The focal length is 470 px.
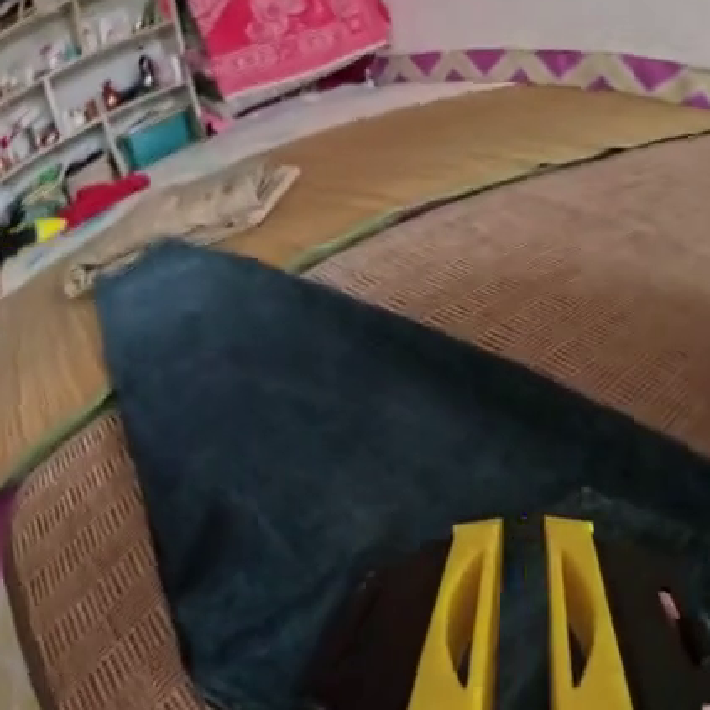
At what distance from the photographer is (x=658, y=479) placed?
0.260 metres

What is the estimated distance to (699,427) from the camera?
0.328 meters

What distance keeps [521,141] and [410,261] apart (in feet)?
2.206

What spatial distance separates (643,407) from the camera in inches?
14.30

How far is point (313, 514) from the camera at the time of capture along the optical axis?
0.346 metres

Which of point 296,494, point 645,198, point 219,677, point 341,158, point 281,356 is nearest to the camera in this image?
point 219,677

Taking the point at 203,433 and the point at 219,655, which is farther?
the point at 203,433

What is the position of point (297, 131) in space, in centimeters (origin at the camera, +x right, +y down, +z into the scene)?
(-27.1, -87.3, 187.8)

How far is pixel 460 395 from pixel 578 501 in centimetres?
14.3

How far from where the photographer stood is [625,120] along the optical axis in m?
1.290

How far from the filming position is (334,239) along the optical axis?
2.538 feet

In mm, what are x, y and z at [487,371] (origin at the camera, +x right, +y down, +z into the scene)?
(112, 12, 401)

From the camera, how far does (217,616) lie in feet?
0.965

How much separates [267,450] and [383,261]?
1.190ft

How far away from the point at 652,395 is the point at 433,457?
0.211 meters

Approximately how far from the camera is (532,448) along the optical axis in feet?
1.076

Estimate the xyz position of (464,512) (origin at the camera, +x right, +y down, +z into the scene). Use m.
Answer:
(0.070, 0.104, 0.299)

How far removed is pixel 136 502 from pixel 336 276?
1.247 feet

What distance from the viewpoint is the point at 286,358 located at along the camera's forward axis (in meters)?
0.521

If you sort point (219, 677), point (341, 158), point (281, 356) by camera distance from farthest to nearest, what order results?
1. point (341, 158)
2. point (281, 356)
3. point (219, 677)

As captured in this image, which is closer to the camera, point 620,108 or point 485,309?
point 485,309

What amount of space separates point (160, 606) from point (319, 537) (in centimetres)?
15.9

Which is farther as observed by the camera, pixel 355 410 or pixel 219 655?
pixel 355 410
